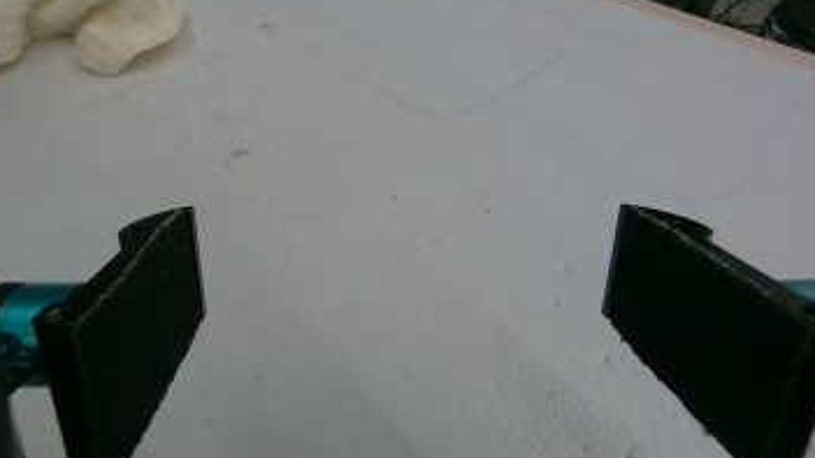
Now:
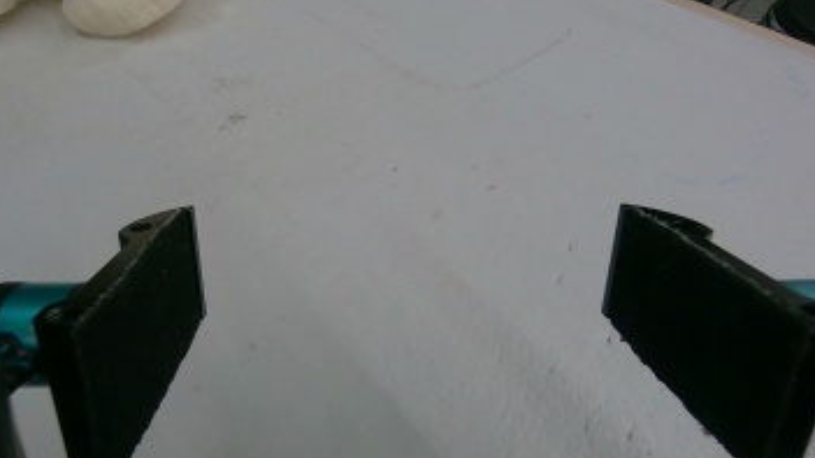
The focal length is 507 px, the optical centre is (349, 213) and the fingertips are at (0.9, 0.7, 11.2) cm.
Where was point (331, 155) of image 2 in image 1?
[331, 186]
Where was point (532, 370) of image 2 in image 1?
[532, 393]
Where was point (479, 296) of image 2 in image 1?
[478, 321]
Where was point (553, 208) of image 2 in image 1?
[549, 229]
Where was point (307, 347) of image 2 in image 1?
[311, 378]
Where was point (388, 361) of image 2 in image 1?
[390, 389]
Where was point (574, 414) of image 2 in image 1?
[574, 436]
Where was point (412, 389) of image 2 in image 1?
[413, 416]
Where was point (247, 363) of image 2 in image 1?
[253, 395]
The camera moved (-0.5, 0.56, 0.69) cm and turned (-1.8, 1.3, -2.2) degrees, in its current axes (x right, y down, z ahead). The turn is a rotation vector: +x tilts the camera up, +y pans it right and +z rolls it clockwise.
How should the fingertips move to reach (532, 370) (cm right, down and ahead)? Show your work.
Same point in image 1: (532, 393)
Lens distortion: small
With the camera's turn undone = (532, 393) rotated by (1.8, -1.3, 2.2) degrees = (511, 380)
Disparity in x = 511 - 532 = -21 px
Pixels from centre = 511 - 349 = 162 px
Depth = (focal length * move right - pixels from centre * move ahead) / disparity = (507 * (-0.5) - 162 * 0.69) / (-21) = (-253.5 - 111.78) / (-21) = -365.28 / (-21) = 17.4 cm
Right of the camera = (x - centre x) * depth / focal length = (532 - 349) * 17.4 / 507 = 6.3 cm
Down from the camera = (y - centre y) * depth / focal length = (370 - 213) * 17.4 / 507 = 5.4 cm
From the fingertips = (right, down, depth) - fingertips = (6.3, 5.4, 17.4) - (0.9, 0.7, 11.2) = (5.4, 4.7, 6.2) cm
Is that point where the fingertips would close? no
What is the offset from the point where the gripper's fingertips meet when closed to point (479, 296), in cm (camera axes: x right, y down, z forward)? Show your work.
Same point in image 1: (478, 321)
Lens distortion: small
With the camera's turn undone = (478, 321) rotated by (1.8, -1.3, 2.2) degrees = (461, 309)
Disparity in x = 461 - 479 = -18 px
Pixels from centre = 461 - 349 = 112 px
Depth = (focal length * move right - pixels from centre * move ahead) / disparity = (507 * (-0.5) - 112 * 0.69) / (-18) = (-253.5 - 77.28) / (-18) = -330.78 / (-18) = 18.4 cm
Right of the camera = (x - centre x) * depth / focal length = (479 - 349) * 18.4 / 507 = 4.7 cm
Down from the camera = (y - centre y) * depth / focal length = (296 - 213) * 18.4 / 507 = 3.0 cm
From the fingertips = (right, down, depth) - fingertips = (4.7, 3.0, 18.4) - (0.9, 0.7, 11.2) = (3.8, 2.3, 7.2) cm
Is that point where the fingertips would close? no
